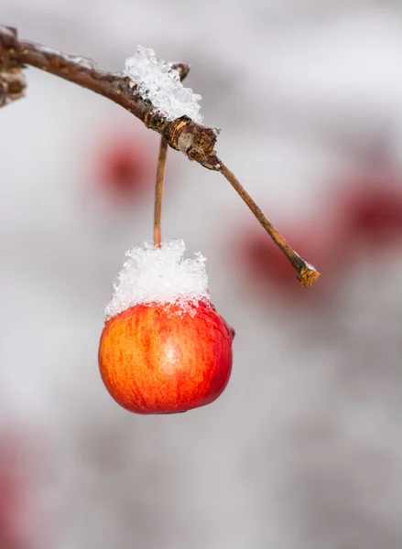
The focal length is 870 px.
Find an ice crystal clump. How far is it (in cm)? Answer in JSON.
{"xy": [159, 278], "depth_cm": 10.5}
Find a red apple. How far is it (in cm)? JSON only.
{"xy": [166, 358], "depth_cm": 10.0}
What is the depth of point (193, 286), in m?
0.106
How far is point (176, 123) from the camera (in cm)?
8.7
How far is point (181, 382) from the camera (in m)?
0.100
